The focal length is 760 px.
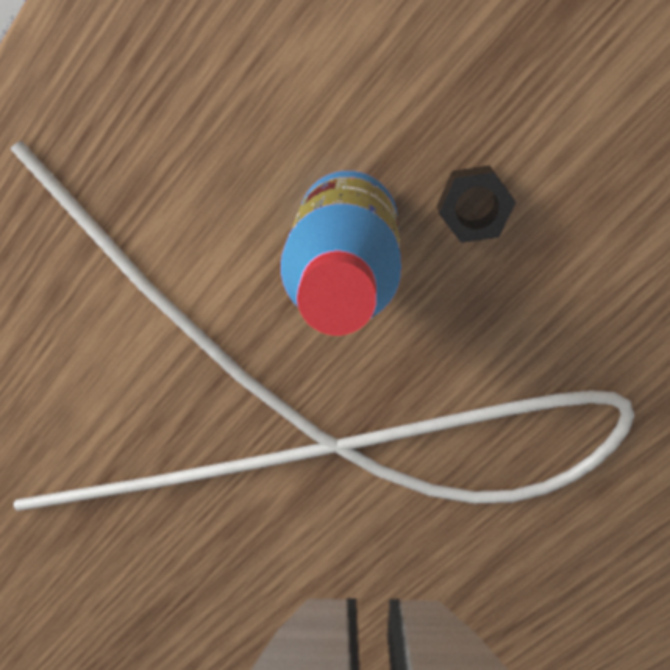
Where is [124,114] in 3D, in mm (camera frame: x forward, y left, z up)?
(376, 103, 108)

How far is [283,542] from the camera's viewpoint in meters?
0.477

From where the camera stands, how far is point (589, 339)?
40.9 centimetres

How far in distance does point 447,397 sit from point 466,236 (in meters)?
0.100

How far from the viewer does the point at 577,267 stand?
1.292 feet

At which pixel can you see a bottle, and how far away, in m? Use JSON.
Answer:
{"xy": [342, 253], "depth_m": 0.291}

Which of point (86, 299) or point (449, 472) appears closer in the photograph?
point (86, 299)

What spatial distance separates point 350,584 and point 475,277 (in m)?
0.222

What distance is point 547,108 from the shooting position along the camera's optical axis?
0.364 m

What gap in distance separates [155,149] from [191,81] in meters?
0.038

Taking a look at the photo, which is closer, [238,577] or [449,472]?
[449,472]

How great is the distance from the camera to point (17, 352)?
43.2 cm

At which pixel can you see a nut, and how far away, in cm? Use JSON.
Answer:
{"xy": [488, 222], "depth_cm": 37.4}

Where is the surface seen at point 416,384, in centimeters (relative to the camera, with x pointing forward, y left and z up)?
(42.6, -4.6, -2.8)

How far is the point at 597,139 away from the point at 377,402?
178 mm

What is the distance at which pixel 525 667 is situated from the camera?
508 mm

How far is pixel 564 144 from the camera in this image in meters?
0.370

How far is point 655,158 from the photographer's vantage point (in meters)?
0.370
